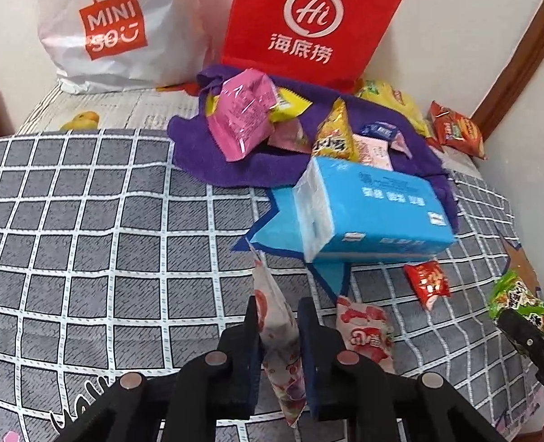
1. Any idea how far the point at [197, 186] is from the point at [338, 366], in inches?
9.1 in
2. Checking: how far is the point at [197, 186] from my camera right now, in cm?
26.6 cm
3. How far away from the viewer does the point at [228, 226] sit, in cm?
24.8 cm
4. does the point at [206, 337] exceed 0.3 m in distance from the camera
no
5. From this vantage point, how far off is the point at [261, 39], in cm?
34.7 cm
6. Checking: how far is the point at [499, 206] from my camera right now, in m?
0.460 m
